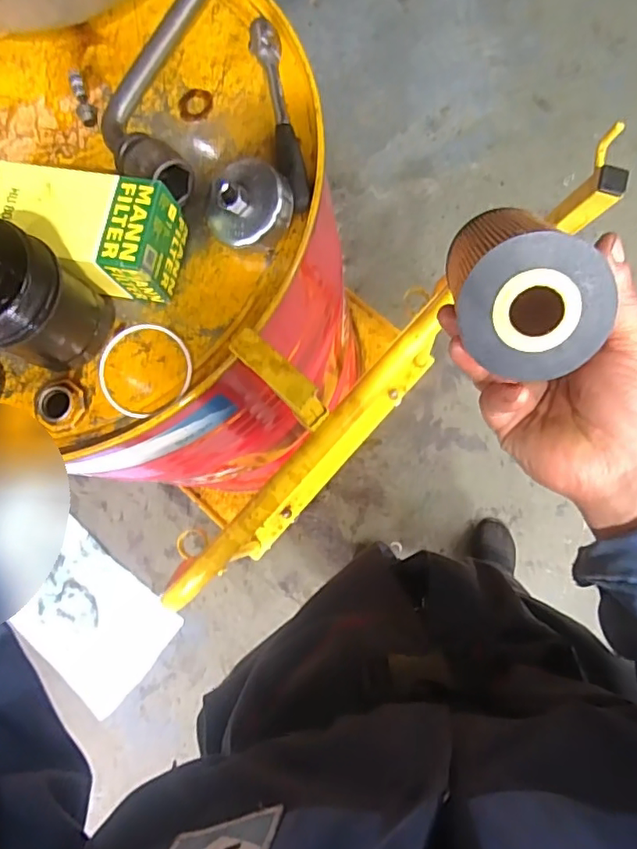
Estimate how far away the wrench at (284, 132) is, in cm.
51.9
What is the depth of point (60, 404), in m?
0.507
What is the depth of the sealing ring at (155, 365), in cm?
51.0
